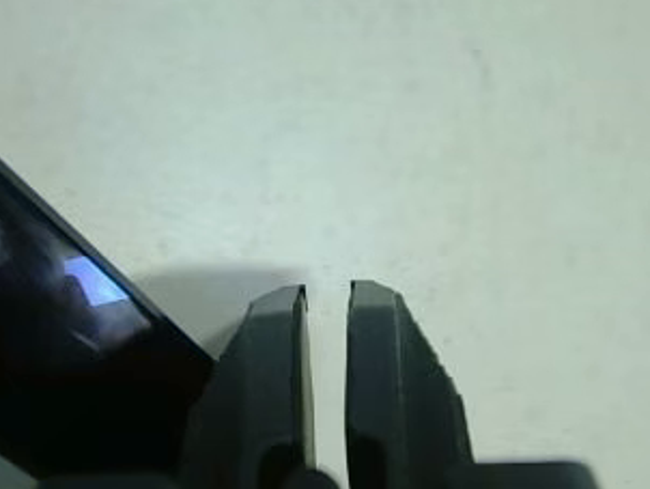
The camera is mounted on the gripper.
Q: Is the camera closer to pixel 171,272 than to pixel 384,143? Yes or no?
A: Yes.
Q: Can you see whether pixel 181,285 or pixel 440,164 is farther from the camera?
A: Pixel 440,164.
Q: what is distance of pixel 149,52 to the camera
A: 0.107 m.
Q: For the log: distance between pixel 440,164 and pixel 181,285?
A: 0.064 m.
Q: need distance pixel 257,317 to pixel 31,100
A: 0.046 m.
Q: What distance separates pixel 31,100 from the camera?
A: 0.097 m.
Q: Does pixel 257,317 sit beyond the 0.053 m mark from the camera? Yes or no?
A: Yes.
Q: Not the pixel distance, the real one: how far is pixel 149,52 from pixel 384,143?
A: 0.050 m.
